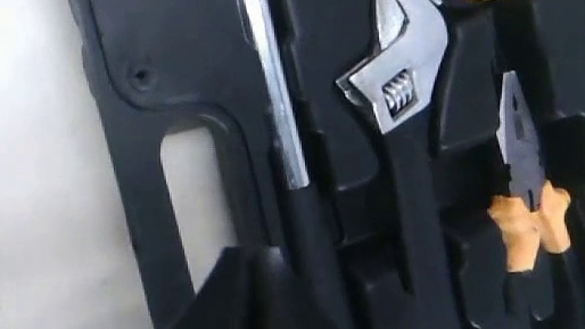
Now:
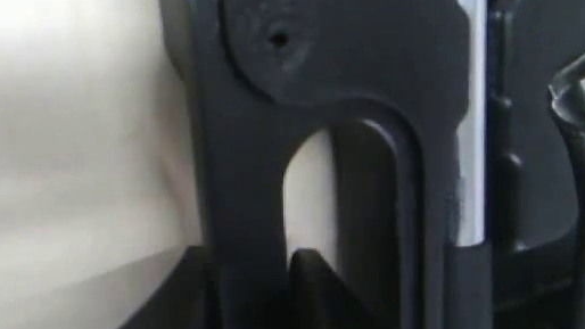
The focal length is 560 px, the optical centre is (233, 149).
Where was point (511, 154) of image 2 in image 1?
[316, 128]
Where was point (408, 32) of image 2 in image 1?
[216, 53]
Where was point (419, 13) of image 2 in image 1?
[221, 41]
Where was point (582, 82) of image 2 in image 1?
[352, 75]
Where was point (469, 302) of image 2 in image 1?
[301, 223]
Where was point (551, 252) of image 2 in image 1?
[363, 190]
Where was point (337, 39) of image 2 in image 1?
[170, 60]
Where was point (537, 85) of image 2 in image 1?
[321, 80]
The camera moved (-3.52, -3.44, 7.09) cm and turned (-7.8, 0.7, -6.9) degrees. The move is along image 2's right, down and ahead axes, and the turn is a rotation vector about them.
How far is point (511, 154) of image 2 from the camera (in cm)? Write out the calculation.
In image 1: (316, 128)
Lens distortion: small
Corrected for the turn = (316, 128) rotated by (7.8, -0.7, 6.9) degrees = (317, 61)
Shift in x = 317 − 511 = -194 px
Pixels from centre = 317 − 233 = 84 px
Depth = (focal length × move right − pixels from centre × move ahead) / shift = (560 × (-3.52) − 84 × 7.09) / (-194) = (-1971.2 − 595.56) / (-194) = -2566.76 / (-194) = 13.2 cm
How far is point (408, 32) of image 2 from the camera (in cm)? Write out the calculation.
In image 1: (216, 53)
Lens distortion: small
Corrected for the turn = (216, 53) rotated by (7.8, -0.7, 6.9) degrees = (225, -30)
Shift in x = 225 − 408 = -183 px
Pixels from centre = 225 − 233 = -8 px
Depth = (focal length × move right − pixels from centre × move ahead) / shift = (560 × (-3.52) − (-8) × 7.09) / (-183) = (-1971.2 − (-56.72)) / (-183) = -1914.48 / (-183) = 10.5 cm
